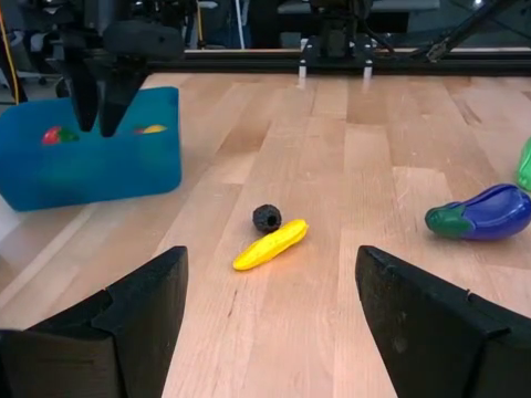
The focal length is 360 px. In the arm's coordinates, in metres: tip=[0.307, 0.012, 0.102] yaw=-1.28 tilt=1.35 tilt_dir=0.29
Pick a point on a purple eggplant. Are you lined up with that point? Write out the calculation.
Purple eggplant: at (490, 217)
Spot straight below the gripper: below the image
Error right in the image: about 0.167 m
Error up in the image: about 0.121 m
Image right, in the arm's axes = (cos(yaw), sin(yaw)) = (cos(-1.28), sin(-1.28)) = (0.287, -0.958)
Image up, in the arm's axes = (-sin(yaw), cos(yaw)) = (0.958, 0.287)
Move = error right * image right + error up * image up = 0.167 * (0.287, -0.958) + 0.121 * (0.958, 0.287) = (0.164, -0.125) m
Goal = tip + move = (0.307, 0.012) + (0.164, -0.125) = (0.471, -0.113) m
Distance to move = sqrt(0.164^2 + (-0.125)^2) = 0.206 m
Lined up (within 0.02 m)? 0.206 >= 0.02, so no
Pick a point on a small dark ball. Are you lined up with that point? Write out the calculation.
Small dark ball: at (267, 215)
Spot straight below the gripper: below the image
Error right in the image: about 0.014 m
Error up in the image: about 0.146 m
Image right, in the arm's axes = (cos(yaw), sin(yaw)) = (cos(-1.28), sin(-1.28)) = (0.287, -0.958)
Image up, in the arm's axes = (-sin(yaw), cos(yaw)) = (0.958, 0.287)
Move = error right * image right + error up * image up = 0.014 * (0.287, -0.958) + 0.146 * (0.958, 0.287) = (0.144, 0.028) m
Goal = tip + move = (0.307, 0.012) + (0.144, 0.028) = (0.451, 0.040) m
Distance to move = sqrt(0.144^2 + 0.028^2) = 0.147 m
Lined up (within 0.02 m)? 0.147 >= 0.02, so no
